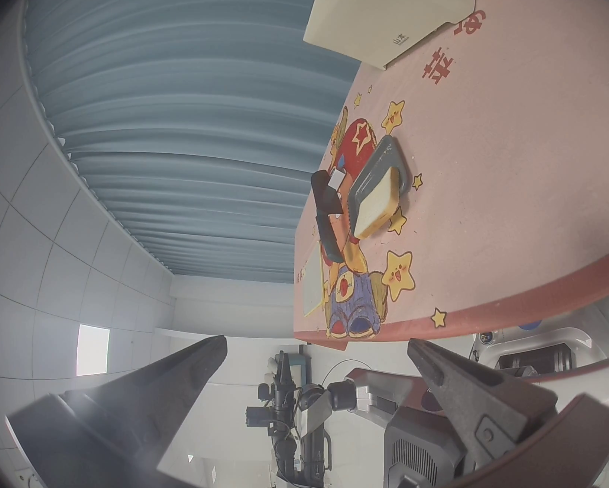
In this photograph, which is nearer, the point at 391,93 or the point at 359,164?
the point at 391,93

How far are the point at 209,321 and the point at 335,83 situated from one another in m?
4.21

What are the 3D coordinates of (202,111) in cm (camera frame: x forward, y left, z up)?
(94.8, 62.3, 78.6)

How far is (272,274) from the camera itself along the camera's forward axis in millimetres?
3523

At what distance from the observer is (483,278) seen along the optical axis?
0.12 metres

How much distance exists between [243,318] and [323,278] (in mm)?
3712

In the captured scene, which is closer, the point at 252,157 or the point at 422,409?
the point at 422,409

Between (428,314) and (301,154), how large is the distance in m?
1.25

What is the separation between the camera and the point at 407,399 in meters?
0.25

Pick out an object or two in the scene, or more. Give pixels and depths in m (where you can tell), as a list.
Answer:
- teal handle [326, 220]
- grey tray [377, 166]: 0.289 m
- cream toaster [391, 5]

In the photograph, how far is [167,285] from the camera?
11.267 ft

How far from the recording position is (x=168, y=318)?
3.41 meters

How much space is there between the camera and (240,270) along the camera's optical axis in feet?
10.96

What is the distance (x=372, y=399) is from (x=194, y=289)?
414.2 cm

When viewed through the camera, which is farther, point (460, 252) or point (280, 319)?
point (280, 319)

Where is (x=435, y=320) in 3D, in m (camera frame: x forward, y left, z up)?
(0.159, -0.129, -0.076)

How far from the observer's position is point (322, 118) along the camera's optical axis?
99.7 cm

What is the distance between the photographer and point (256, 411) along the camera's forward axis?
1.313ft
